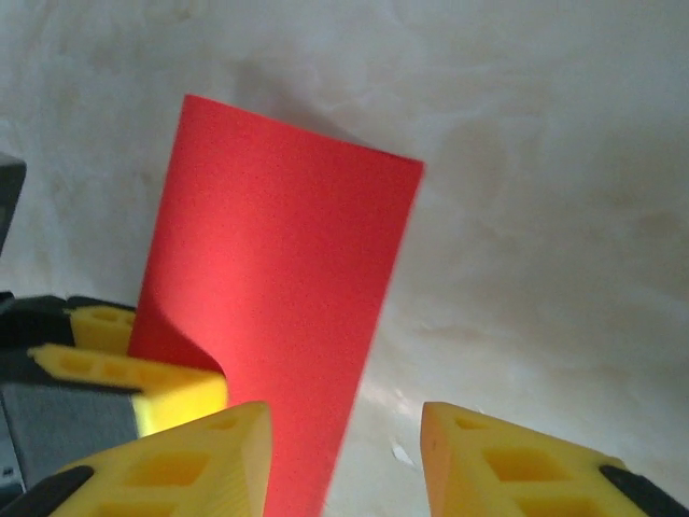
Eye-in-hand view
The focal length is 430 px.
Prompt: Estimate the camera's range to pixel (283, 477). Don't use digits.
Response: sixteen centimetres

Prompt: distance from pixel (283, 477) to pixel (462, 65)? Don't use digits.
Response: sixteen centimetres

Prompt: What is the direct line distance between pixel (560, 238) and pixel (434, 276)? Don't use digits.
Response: four centimetres

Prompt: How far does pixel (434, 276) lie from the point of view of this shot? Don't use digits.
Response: thirteen centimetres

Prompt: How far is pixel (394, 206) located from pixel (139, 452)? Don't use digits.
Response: ten centimetres

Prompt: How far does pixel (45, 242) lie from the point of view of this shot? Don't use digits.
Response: twenty-seven centimetres

